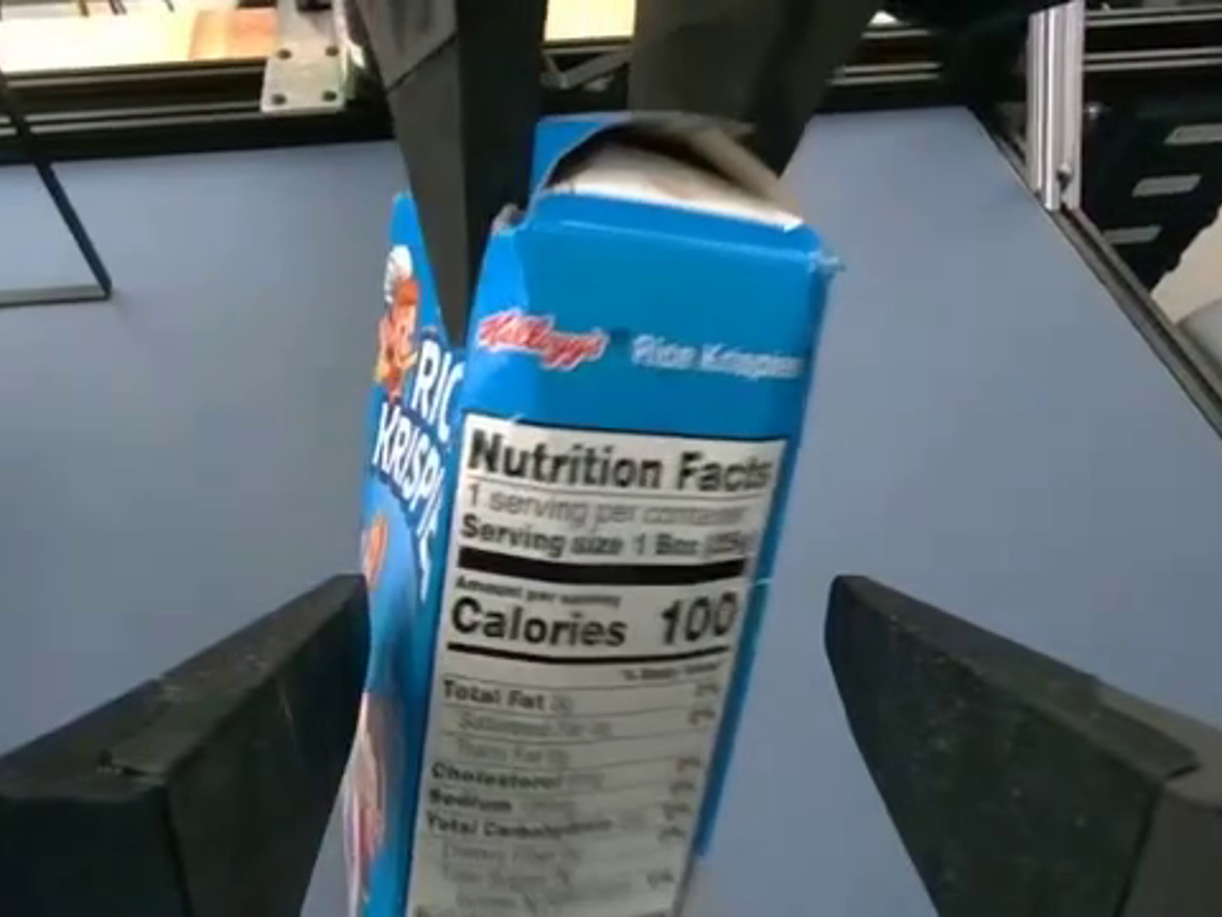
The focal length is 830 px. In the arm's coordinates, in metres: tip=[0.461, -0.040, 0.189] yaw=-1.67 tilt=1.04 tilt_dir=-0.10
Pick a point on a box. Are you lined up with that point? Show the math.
Box: pixel (581, 599)
Where the gripper would land, going straight down: (602, 609)
Offset right in the image ≈ -0.004 m
Offset up in the image ≈ -0.011 m
Image right, in the arm's axes = (cos(yaw), sin(yaw)) = (cos(-1.67), sin(-1.67)) = (-0.099, -0.995)
Image up, in the arm's axes = (-sin(yaw), cos(yaw)) = (0.995, -0.099)
Move = offset right × image right + offset up × image up = -0.004 × (-0.099, -0.995) + (-0.011) × (0.995, -0.099) = (-0.011, 0.005) m
Goal = tip + move = (0.461, -0.040) + (-0.011, 0.005) = (0.450, -0.035) m
Distance to move = √((-0.011)² + 0.005²) = 0.012 m
Lined up (within 0.02 m)? 0.012 < 0.02, so yes
